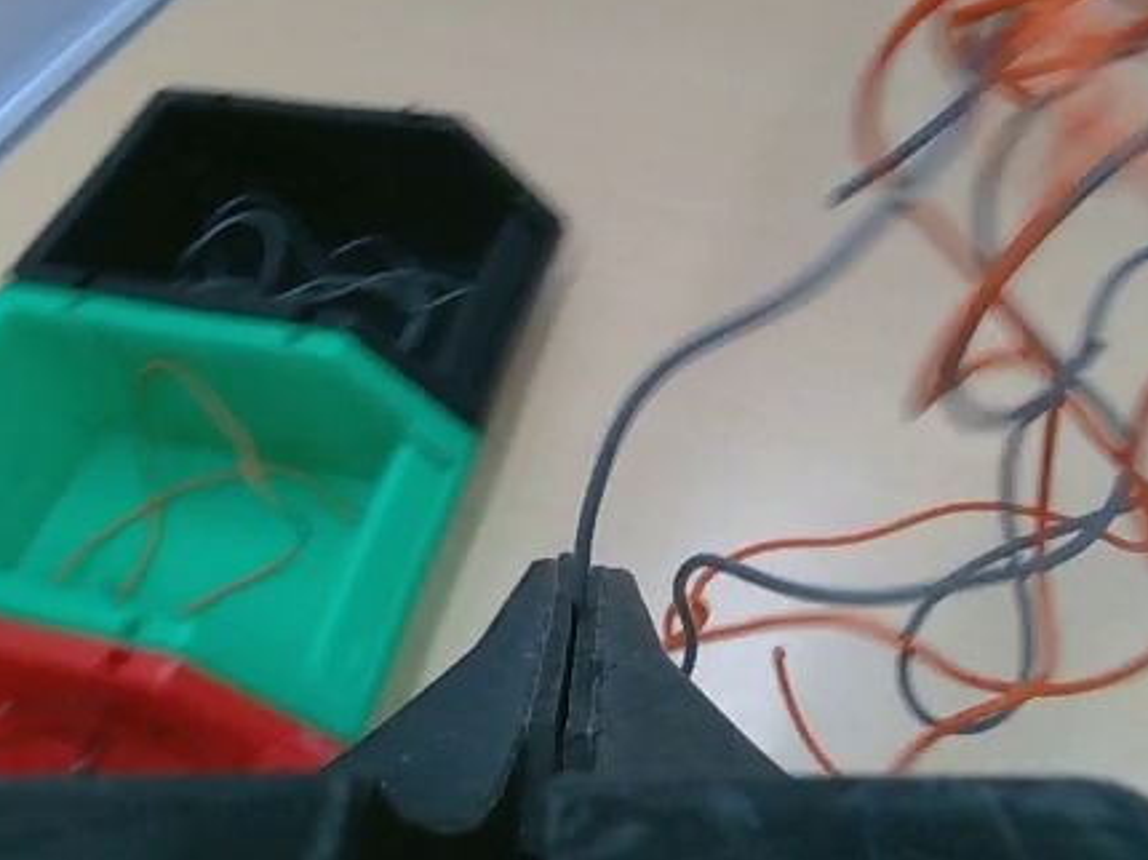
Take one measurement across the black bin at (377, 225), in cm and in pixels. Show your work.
Actual span ≈ 18.1 cm
Edge pixels: (108, 155), (534, 294)
Span in pixels = √((534 − 108)² + (294 − 155)²) = 448 px
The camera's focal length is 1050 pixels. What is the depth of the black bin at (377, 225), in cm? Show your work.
Distance = focal length × actual span ÷ span in pixels = 1050 × 18.1 ÷ 448 = 42.4 cm
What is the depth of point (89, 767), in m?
0.350
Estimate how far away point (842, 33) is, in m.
0.564
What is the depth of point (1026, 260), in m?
0.462
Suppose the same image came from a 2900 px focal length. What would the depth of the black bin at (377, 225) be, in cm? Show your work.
Distance = focal length × actual span ÷ span in pixels = 2900 × 18.1 ÷ 448 = 117.2 cm
